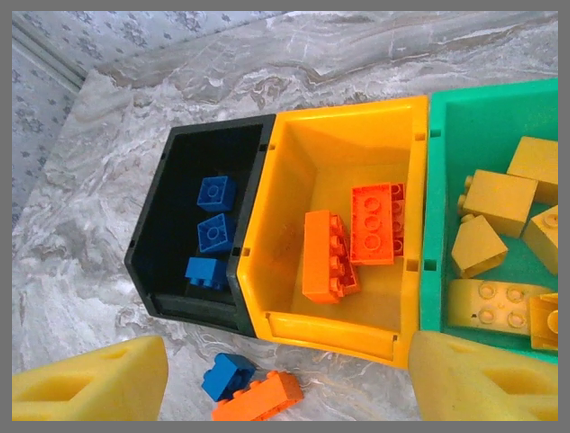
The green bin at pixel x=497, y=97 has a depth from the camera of 0.221 m.
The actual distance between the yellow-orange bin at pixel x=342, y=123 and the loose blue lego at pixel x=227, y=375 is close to 0.218 m.
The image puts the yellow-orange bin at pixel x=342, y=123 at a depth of 0.275 m.
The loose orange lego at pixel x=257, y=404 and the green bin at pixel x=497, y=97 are 0.266 m apart.
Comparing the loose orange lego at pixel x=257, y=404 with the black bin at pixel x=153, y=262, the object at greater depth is the black bin.
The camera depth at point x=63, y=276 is 0.457 m.
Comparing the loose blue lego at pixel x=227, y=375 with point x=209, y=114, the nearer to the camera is the loose blue lego at pixel x=227, y=375.
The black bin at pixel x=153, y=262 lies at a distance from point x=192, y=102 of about 0.261 m.
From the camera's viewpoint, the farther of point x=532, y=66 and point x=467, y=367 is point x=532, y=66.
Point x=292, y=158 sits 0.299 m from the camera.
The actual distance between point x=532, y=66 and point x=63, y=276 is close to 0.568 m.
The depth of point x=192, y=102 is 0.488 m.
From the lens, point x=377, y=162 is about 0.318 m away.
